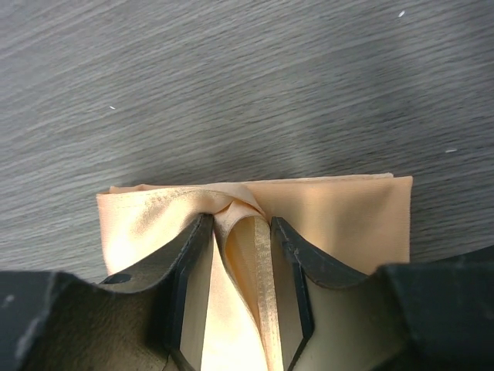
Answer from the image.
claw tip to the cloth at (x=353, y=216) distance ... 53 mm
